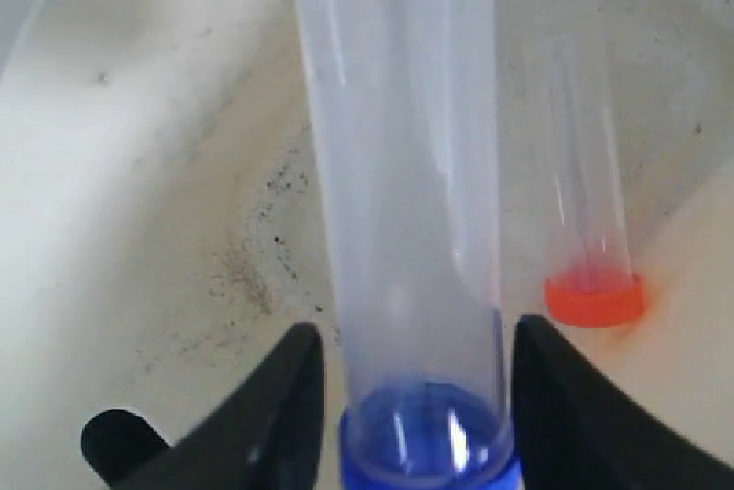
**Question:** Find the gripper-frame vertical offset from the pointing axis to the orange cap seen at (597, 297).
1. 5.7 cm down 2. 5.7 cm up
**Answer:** 1

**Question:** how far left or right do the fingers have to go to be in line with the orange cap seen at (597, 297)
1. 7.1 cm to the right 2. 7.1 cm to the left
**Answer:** 1

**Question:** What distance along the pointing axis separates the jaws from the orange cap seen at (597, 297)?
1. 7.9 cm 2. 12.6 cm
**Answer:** 2

